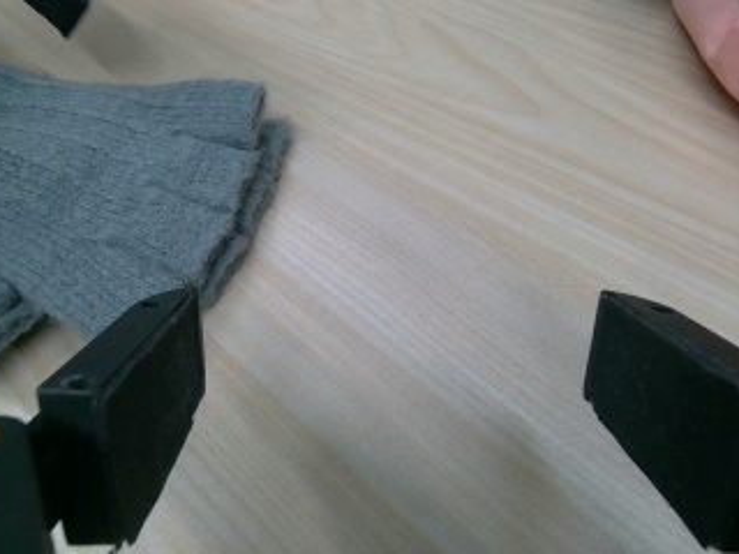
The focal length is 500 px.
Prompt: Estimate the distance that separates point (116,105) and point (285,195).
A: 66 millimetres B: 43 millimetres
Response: A

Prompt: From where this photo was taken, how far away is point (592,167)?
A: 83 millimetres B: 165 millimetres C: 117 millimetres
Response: B

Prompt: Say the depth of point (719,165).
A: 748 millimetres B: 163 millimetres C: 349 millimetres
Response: B

